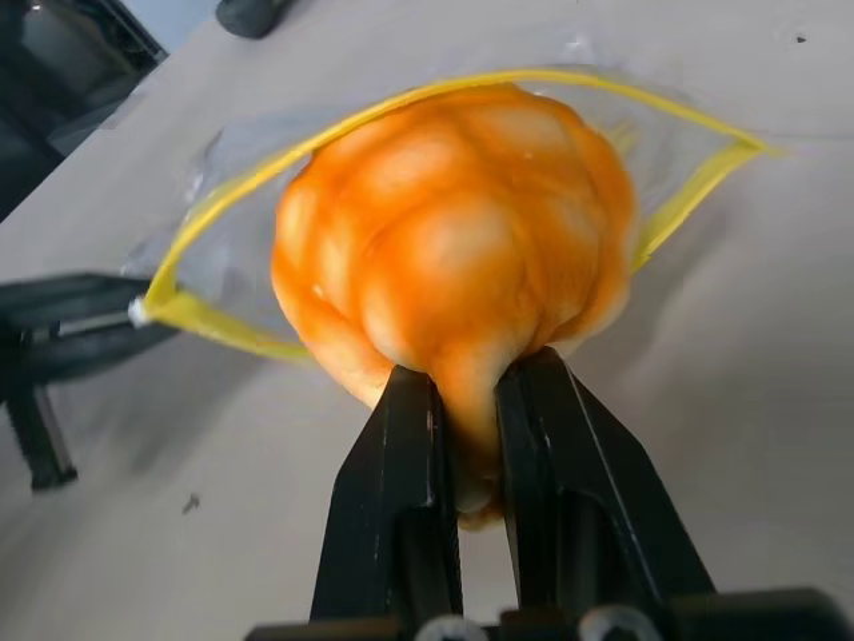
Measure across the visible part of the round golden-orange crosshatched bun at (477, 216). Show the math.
True size ≈ 6.2 cm
Opposite edges: (350, 390), (561, 103)
Size in the image = sqrt((561 - 350)^2 + (390 - 103)^2) = 356 px
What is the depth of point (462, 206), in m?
0.07
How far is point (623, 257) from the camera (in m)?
0.09
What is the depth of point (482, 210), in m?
0.07
